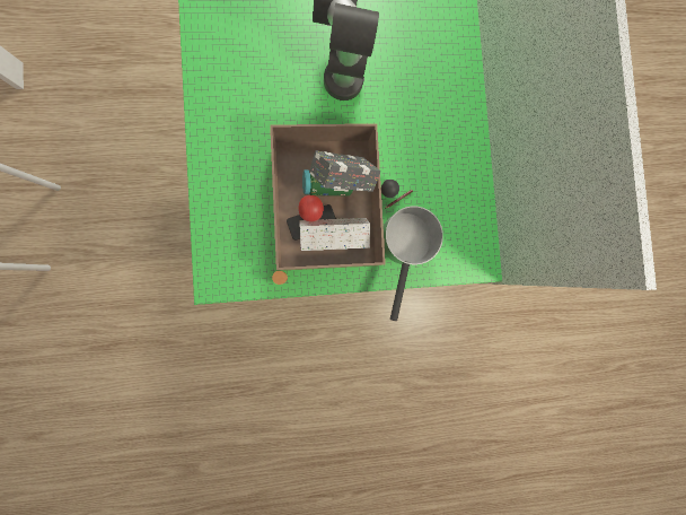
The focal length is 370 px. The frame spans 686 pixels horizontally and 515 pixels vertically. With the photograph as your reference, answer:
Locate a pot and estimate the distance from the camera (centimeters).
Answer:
(411, 243), 116.5 centimeters

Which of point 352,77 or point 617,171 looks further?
point 352,77

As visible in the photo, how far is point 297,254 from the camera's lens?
112.9cm

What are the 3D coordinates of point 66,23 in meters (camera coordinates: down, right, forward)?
(-1.136, -1.344, 1.798)

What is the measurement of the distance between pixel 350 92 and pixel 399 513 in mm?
1917

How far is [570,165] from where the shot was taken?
862 mm

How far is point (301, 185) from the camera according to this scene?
114.1cm

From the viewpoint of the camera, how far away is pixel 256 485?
1775 mm

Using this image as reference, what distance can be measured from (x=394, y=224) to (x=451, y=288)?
89.8 centimetres

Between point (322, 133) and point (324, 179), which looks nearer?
point (324, 179)

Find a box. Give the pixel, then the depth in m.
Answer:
(335, 234), 1.063 m

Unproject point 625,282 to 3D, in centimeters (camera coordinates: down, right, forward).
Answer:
(5.0, 55.6, 73.4)

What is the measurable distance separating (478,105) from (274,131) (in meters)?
0.672

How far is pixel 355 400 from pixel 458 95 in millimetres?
1421

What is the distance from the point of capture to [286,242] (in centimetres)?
112.8

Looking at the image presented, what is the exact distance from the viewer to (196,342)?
1782mm

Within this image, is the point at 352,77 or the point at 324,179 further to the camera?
the point at 352,77

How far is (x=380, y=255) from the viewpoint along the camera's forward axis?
1062 millimetres

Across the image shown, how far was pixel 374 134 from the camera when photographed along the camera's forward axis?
42.36 inches
